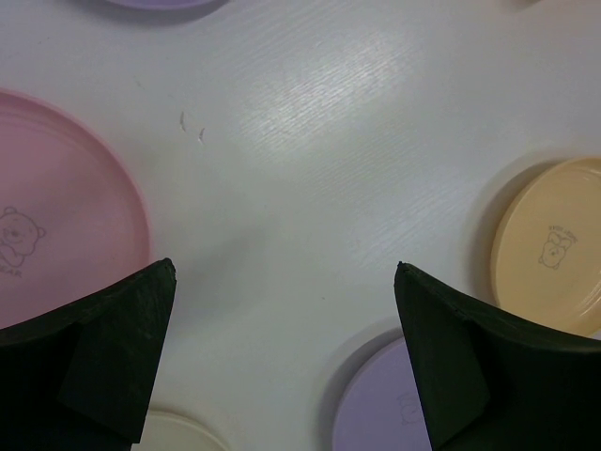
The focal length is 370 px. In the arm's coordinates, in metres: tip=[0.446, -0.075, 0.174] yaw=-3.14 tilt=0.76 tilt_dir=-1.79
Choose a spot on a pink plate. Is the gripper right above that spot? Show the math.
Pink plate: pixel (55, 215)
Spot straight below the gripper: (255, 223)
Offset right in the picture ≈ -0.143 m
Offset up in the picture ≈ 0.011 m
Picture right, in the arm's axes = (cos(yaw), sin(yaw)) = (cos(-3.14), sin(-3.14)) = (-1.000, -0.002)
Picture up, in the arm's axes = (-sin(yaw), cos(yaw)) = (0.002, -1.000)
Move = offset right × picture right + offset up × picture up = -0.143 × (-1.000, -0.002) + 0.011 × (0.002, -1.000) = (0.143, -0.011) m
Goal = tip + move = (0.446, -0.075) + (0.143, -0.011) = (0.589, -0.086) m
Distance to move = √(0.143² + (-0.011)²) = 0.143 m
Lined up (within 0.02 m)? 0.143 ≥ 0.02, so no
